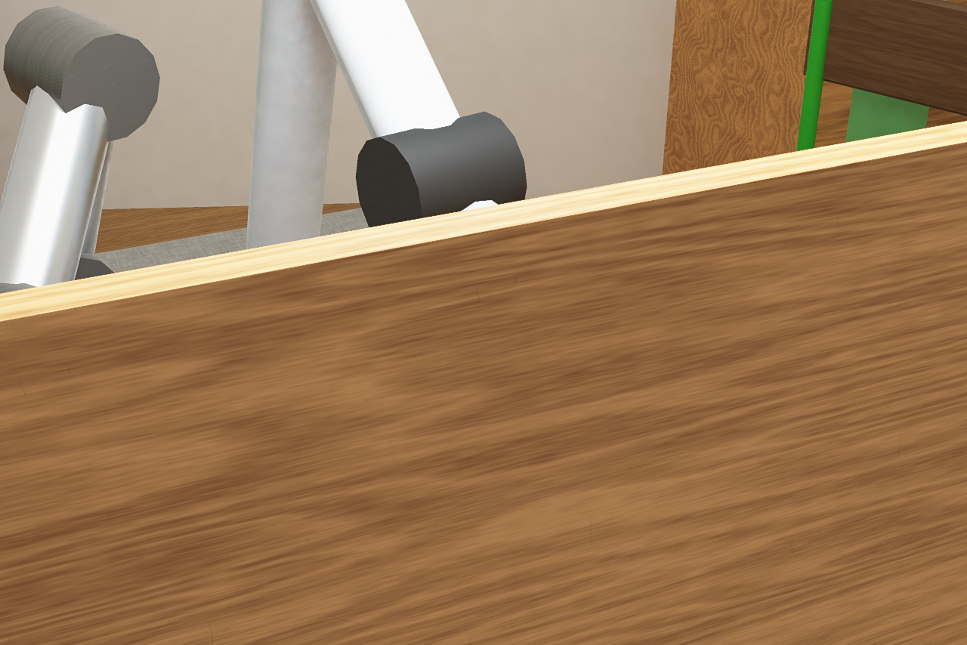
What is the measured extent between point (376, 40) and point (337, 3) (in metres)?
0.043

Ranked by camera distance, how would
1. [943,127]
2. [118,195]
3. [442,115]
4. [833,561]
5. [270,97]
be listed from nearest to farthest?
[943,127], [833,561], [442,115], [270,97], [118,195]

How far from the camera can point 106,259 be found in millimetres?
1732

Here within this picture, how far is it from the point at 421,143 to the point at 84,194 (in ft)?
1.079

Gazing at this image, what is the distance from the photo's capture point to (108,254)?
1.743 m

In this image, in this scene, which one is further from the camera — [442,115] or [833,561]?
[442,115]

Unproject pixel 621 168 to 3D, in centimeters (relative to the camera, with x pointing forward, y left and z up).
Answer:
(364.7, -33.4, 37.2)

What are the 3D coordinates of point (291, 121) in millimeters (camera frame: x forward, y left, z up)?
(1196, 152, 160)

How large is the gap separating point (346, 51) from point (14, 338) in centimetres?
59.3

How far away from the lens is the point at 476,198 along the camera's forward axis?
3.322ft

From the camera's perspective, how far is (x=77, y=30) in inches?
47.10

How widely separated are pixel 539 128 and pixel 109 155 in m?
2.383

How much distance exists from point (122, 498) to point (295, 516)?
70 mm

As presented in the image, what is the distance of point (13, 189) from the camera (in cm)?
116.7

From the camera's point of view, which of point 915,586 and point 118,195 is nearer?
point 915,586

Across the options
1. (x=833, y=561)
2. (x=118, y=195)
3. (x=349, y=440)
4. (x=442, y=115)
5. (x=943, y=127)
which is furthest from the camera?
(x=118, y=195)

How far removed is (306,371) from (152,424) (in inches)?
2.31

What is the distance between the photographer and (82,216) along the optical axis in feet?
3.878

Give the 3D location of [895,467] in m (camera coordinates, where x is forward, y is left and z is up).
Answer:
(0.728, -0.199, -0.070)

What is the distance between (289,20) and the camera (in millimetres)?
1142

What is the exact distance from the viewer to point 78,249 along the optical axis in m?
1.177

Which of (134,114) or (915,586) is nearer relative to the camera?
(915,586)

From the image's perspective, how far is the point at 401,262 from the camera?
55.1 cm
